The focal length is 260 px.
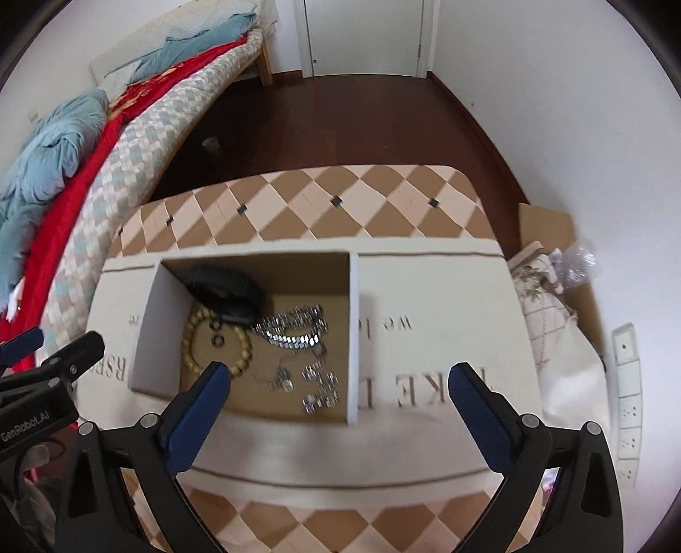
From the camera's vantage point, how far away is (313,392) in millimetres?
216

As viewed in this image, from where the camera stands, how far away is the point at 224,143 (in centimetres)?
114.9

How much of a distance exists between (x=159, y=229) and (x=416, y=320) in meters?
0.361

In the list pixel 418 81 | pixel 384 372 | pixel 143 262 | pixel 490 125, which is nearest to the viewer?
pixel 384 372

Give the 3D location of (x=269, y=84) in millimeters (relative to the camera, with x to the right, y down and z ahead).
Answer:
(-519, -1541, 1480)

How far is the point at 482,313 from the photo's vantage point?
0.787 feet

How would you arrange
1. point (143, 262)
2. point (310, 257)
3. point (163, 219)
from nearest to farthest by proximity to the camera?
point (310, 257) → point (143, 262) → point (163, 219)

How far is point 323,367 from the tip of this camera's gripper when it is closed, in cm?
10.3

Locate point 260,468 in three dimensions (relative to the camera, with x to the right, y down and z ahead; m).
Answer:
(-0.070, 0.159, 0.187)

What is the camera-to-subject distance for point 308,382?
0.220 meters

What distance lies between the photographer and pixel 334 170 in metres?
0.332

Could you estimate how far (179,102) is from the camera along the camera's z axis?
55.0cm

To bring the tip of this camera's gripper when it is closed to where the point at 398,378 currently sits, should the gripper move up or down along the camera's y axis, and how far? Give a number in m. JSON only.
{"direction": "down", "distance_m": 0.042}

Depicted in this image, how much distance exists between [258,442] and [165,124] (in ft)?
2.561

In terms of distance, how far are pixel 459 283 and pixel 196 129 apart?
1782 mm

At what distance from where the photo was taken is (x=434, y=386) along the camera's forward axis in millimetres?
213

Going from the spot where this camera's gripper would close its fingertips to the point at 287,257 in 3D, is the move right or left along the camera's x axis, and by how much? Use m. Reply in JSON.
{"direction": "left", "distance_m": 0.041}

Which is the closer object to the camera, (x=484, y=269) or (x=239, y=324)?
(x=239, y=324)

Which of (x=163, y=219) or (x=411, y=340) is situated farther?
(x=163, y=219)

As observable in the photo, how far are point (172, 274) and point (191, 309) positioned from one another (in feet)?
0.162

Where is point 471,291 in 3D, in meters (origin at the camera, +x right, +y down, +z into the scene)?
(0.139, 0.002, 0.250)

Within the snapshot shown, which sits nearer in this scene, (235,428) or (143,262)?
(235,428)

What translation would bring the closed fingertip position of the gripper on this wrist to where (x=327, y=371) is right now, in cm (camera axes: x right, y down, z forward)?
(-1.1, 3.6, 9.4)

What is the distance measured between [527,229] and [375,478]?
0.668 meters

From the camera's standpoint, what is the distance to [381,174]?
12.82 inches

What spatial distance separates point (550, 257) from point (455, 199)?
489mm

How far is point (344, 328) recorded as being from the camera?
24.0 centimetres
